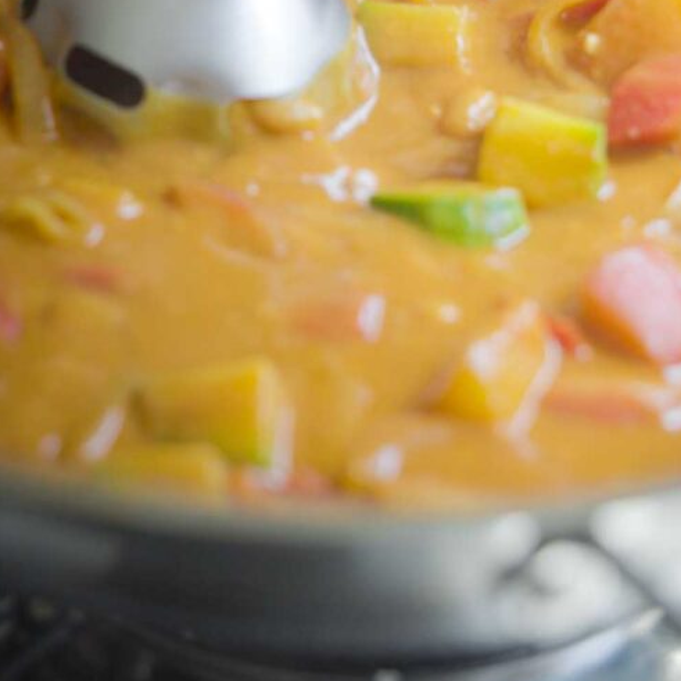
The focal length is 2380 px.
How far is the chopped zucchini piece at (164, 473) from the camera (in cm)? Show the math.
Edges: (101, 464), (228, 481)
Real size ≈ 2.2 cm
Size in pixels = √((228 - 101)² + (481 - 464)²) = 128 px
Distance from the camera = focal length × real size / size in pixels = 2380 × 2.2 / 128 = 40.9 cm
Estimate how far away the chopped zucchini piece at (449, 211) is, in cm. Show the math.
Edges: (374, 208), (526, 208)
Real size ≈ 2.9 cm
Size in pixels = 526 - 374 = 152 px
Distance from the camera = focal length × real size / size in pixels = 2380 × 2.9 / 152 = 45.4 cm
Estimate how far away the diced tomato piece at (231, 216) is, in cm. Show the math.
Edges: (176, 185), (278, 254)
Real size ≈ 2.3 cm
Size in pixels = √((278 - 176)² + (254 - 185)²) = 123 px
Distance from the camera = focal length × real size / size in pixels = 2380 × 2.3 / 123 = 44.5 cm
